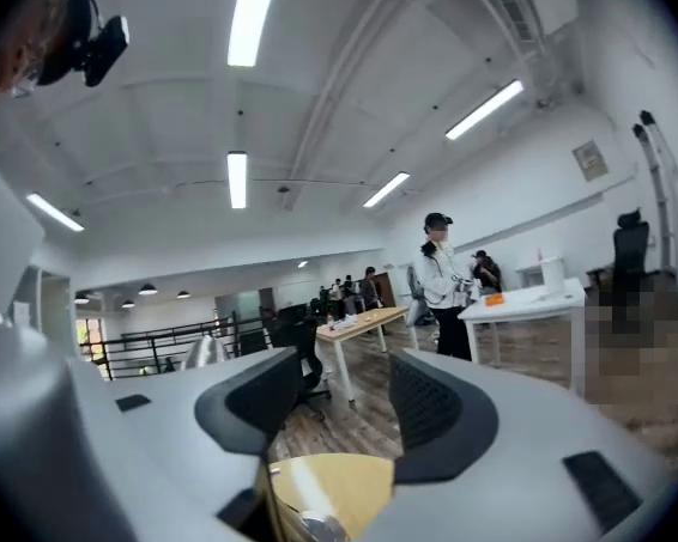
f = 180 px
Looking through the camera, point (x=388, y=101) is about 1869 mm away.
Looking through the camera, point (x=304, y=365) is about 1590 mm away.
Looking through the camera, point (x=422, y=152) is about 2897 mm away.
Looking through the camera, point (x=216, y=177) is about 2790 mm away.
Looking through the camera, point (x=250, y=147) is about 2401 mm away.
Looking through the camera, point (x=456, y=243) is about 3465 mm away.
